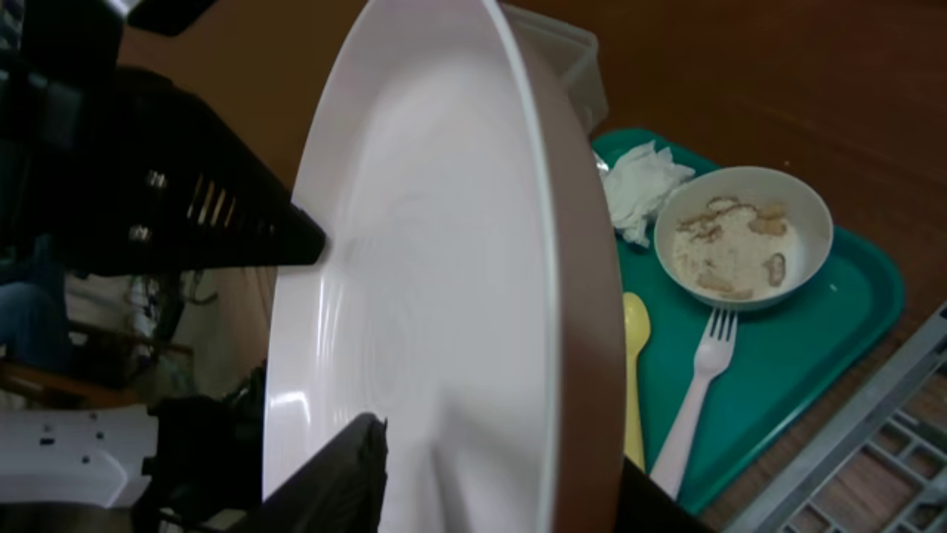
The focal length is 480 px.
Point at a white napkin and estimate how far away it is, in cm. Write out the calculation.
Position in the image: (645, 176)
Edges: (611, 171), (664, 204)
Apparent size = sqrt((664 - 611)**2 + (204 - 171)**2) = 62 px
Physical size ~ 5.6 cm
Depth = focal length * physical size / apparent size = 480 * 5.6 / 62 = 43.4 cm
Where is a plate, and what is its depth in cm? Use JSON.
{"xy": [446, 330], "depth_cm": 12.5}
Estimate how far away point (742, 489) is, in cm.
32.2
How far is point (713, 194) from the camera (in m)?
0.402
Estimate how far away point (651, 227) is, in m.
0.434
